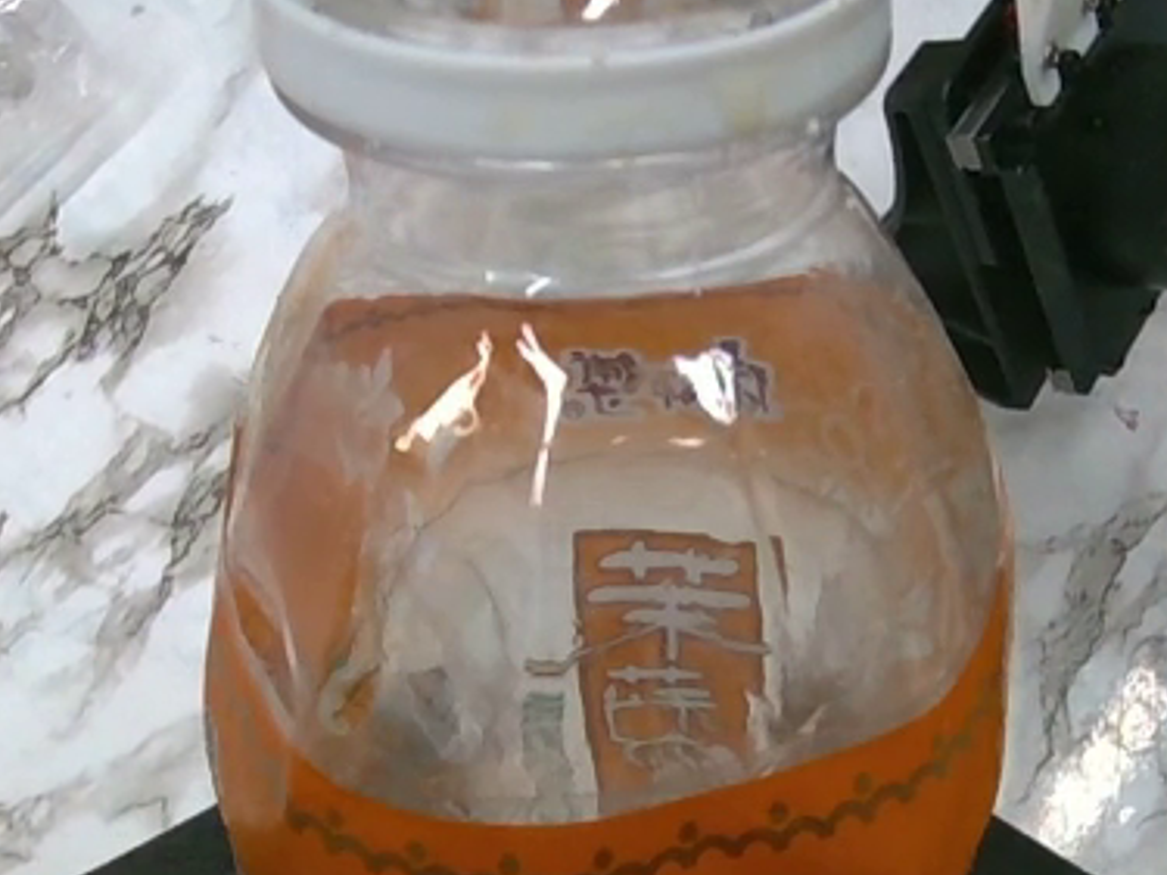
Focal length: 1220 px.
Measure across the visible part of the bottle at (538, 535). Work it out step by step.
Real span ≈ 5.0 cm
Opposite edges: (225, 535), (1006, 535)
Span in the image = 1006 − 225 = 781 px
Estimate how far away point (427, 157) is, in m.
0.066
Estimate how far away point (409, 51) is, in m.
0.063
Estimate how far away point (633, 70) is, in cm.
6.4
